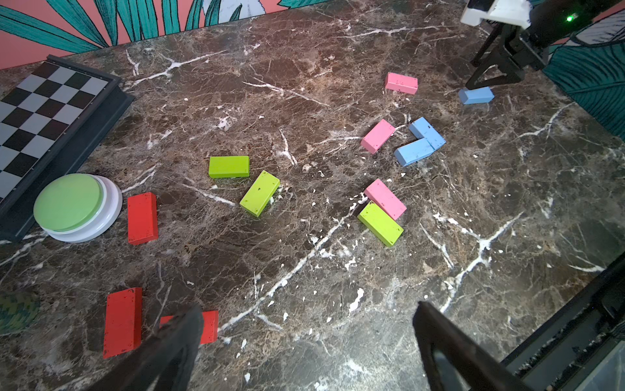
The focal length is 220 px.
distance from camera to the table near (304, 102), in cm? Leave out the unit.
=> 41.0
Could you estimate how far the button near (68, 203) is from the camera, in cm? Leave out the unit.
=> 26.9
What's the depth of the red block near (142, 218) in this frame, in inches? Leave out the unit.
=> 11.4
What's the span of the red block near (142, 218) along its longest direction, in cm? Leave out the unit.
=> 6.3
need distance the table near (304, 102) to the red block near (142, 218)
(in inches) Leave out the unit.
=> 12.2
